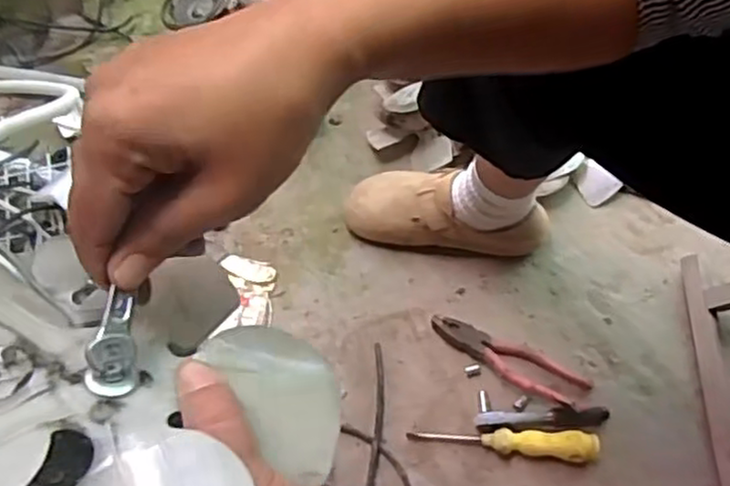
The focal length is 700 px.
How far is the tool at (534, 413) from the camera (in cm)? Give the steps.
Edges: (475, 417), (608, 413)
Actual size parallel to the image plane: about 14.6 cm
Size in pixels = sqrt((608 - 475)^2 + (417 - 413)^2) = 133 px
Distance = focal length * actual size / size in pixels = 700 * 14.6 / 133 = 76.8 cm
